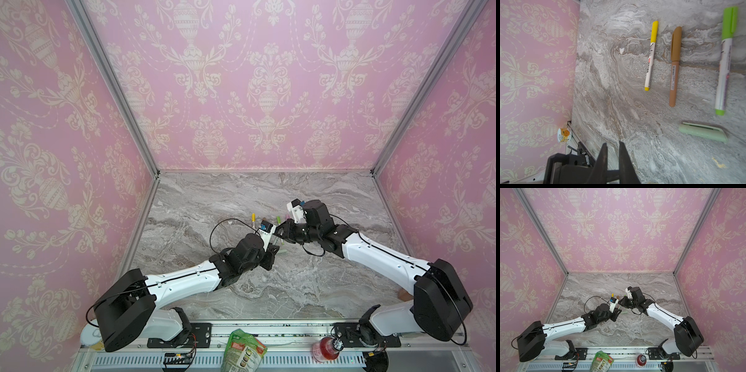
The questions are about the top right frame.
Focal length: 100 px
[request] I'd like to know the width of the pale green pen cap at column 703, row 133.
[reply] 20 millimeters.
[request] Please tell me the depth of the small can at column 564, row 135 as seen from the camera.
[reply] 598 millimeters.
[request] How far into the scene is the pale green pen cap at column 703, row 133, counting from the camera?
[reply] 158 millimeters.
